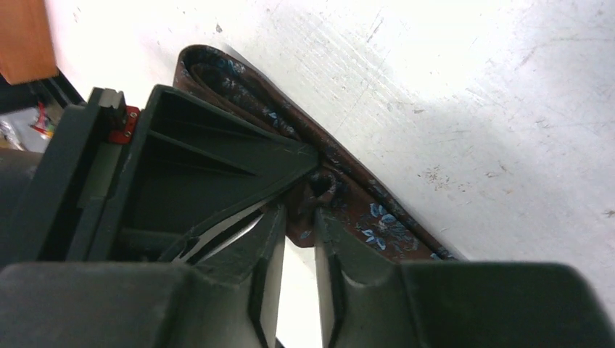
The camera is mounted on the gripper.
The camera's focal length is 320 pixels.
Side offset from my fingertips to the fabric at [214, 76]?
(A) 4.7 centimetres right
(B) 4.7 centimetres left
(B)

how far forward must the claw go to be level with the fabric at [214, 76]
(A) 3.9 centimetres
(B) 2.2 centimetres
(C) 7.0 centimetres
(C)

